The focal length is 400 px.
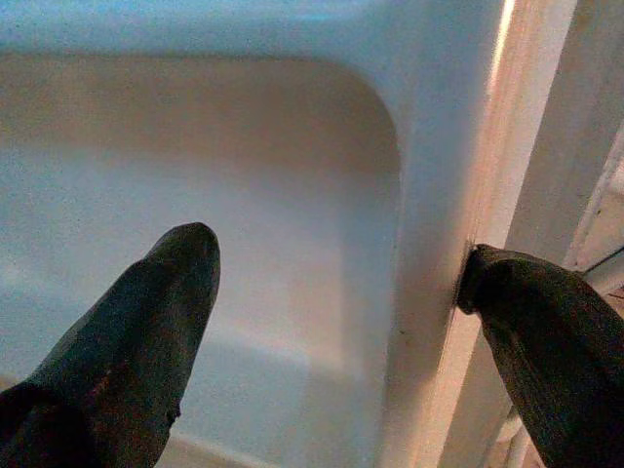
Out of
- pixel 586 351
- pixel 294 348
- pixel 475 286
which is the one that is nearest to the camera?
pixel 586 351

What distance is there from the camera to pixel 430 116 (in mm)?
68

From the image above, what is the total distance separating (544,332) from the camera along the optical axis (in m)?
0.069

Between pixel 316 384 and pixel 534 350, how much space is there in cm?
13.2

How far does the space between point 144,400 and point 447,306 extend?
0.219ft

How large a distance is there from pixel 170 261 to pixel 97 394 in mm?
28

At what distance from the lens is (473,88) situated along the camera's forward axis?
0.065m

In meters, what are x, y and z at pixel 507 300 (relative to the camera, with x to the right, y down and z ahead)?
(0.040, 0.014, 0.079)

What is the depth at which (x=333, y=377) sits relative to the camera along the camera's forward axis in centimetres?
18.3

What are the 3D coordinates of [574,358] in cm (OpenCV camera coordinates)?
(4.2, 2.0, 6.2)

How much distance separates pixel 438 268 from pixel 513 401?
0.030 m

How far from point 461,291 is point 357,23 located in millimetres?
62

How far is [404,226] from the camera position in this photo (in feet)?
0.267

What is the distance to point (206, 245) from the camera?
0.305ft

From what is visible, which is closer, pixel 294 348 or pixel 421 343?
pixel 421 343

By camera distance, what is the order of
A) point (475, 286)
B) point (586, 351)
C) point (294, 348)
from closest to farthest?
point (586, 351) < point (475, 286) < point (294, 348)

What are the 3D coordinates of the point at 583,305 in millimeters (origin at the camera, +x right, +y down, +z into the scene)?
(47, 13, 67)

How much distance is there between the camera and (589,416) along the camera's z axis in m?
0.059

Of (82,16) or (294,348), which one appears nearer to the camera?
(82,16)

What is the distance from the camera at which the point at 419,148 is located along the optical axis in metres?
0.071

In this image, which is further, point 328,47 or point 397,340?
point 397,340

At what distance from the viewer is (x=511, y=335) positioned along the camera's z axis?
0.254 ft
